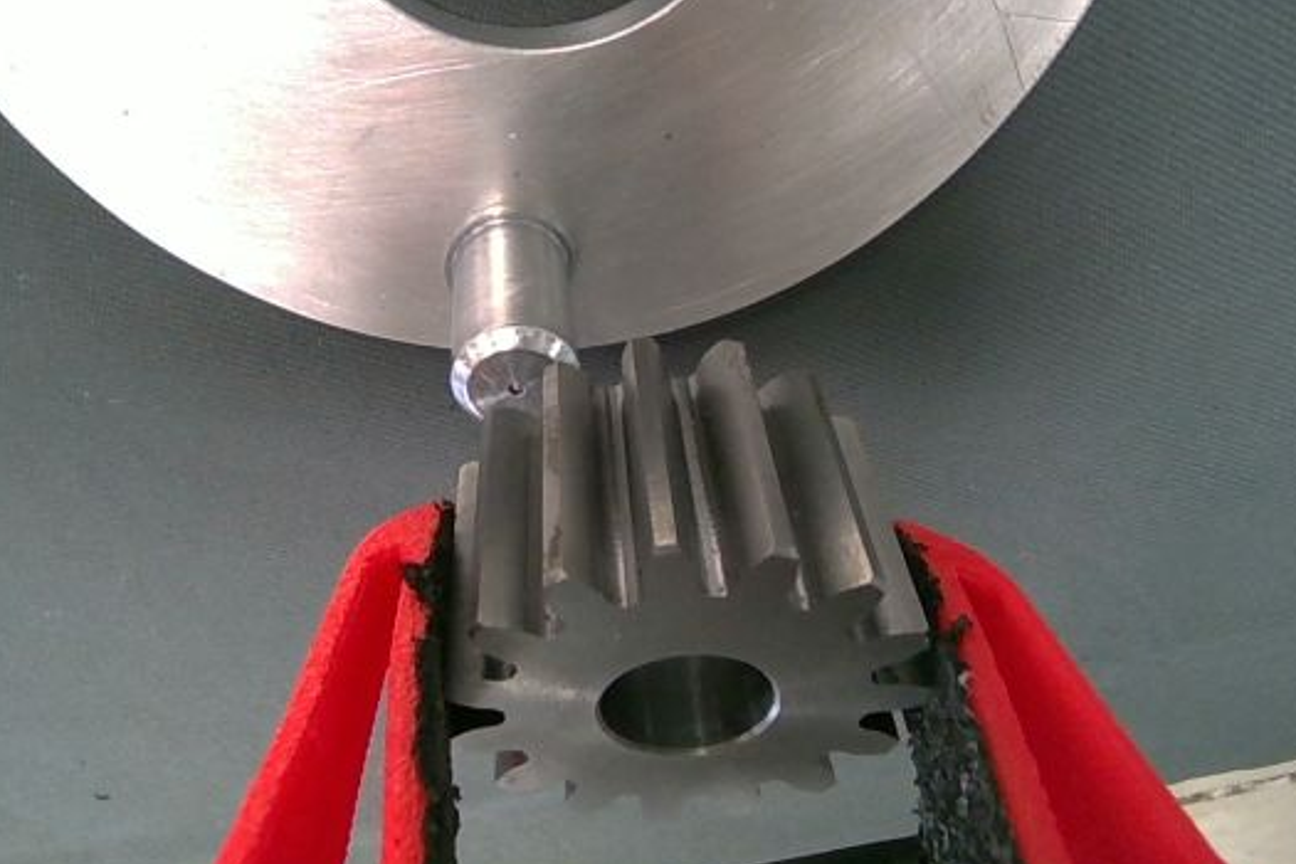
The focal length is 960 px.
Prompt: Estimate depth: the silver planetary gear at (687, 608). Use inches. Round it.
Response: 3 inches.

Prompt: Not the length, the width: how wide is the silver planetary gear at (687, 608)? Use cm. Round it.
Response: 4 centimeters.

